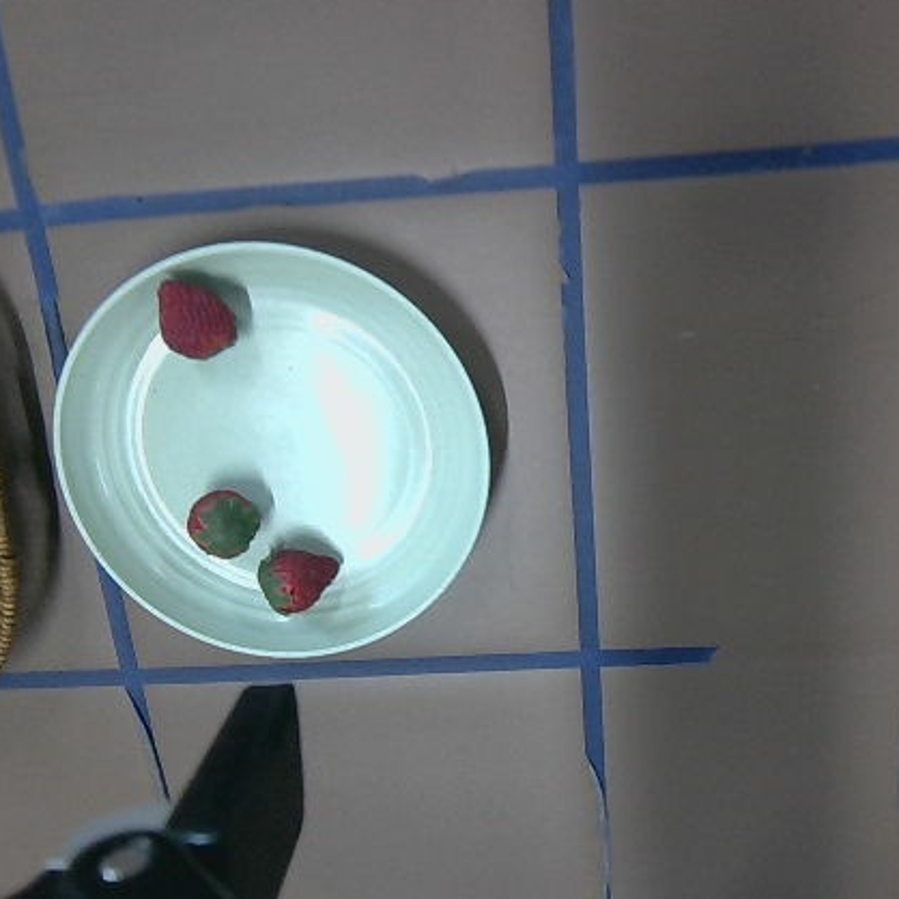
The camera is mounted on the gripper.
the strawberry at (196, 321) aperture needed (centimeters) = 3
estimated width of the plate (centimeters) = 20
camera-to-strawberry at (196, 321) distance (centimeters) = 42
depth of the plate (centimeters) = 46
